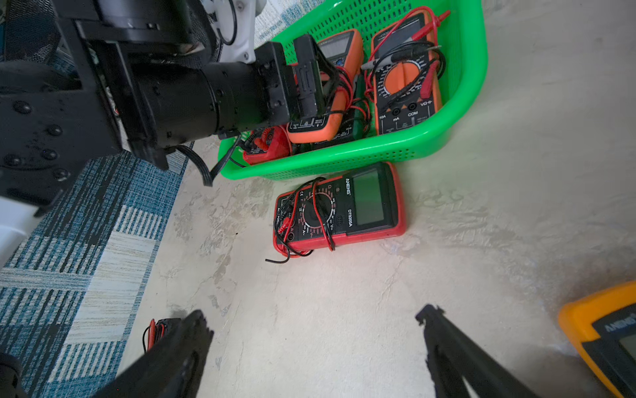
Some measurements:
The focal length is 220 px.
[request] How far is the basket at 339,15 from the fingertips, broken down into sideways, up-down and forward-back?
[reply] right 36 mm, up 171 mm and forward 380 mm
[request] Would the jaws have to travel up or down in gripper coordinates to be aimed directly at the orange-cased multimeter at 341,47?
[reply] up
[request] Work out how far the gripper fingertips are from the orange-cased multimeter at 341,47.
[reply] 346 mm
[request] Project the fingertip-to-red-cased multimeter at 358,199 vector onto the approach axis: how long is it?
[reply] 186 mm
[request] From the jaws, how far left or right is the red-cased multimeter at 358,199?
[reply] right 54 mm
